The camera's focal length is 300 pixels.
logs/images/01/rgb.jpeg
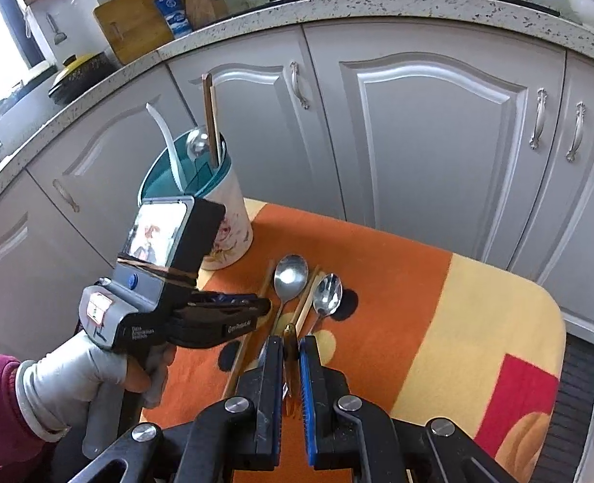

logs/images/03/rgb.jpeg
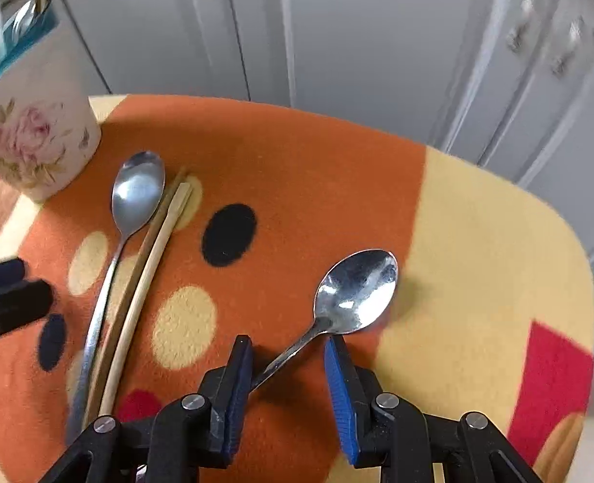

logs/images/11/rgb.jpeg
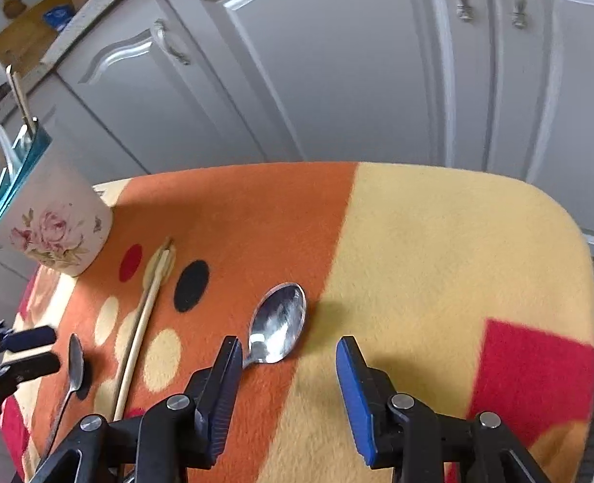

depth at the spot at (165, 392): 150 mm
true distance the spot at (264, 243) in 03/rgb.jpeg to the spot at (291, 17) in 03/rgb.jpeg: 400 mm
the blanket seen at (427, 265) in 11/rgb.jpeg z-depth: 141 mm
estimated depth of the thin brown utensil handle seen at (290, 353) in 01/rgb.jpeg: 116 mm
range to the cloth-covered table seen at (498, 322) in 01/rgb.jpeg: 237 mm
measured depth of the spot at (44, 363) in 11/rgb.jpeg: 149 mm
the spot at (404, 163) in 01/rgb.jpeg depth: 565 mm
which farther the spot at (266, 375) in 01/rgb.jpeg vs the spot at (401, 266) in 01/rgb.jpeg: the spot at (401, 266) in 01/rgb.jpeg
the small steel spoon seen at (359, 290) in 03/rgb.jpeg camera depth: 125 mm
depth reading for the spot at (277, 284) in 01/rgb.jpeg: 323 mm
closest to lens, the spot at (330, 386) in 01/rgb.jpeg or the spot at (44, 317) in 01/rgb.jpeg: the spot at (330, 386) in 01/rgb.jpeg
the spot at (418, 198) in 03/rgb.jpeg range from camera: 159 mm
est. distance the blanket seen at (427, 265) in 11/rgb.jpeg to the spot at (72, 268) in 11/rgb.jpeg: 311 mm
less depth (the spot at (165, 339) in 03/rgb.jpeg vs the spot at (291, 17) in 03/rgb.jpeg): the spot at (165, 339) in 03/rgb.jpeg
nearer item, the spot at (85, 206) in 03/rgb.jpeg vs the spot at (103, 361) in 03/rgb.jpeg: the spot at (103, 361) in 03/rgb.jpeg
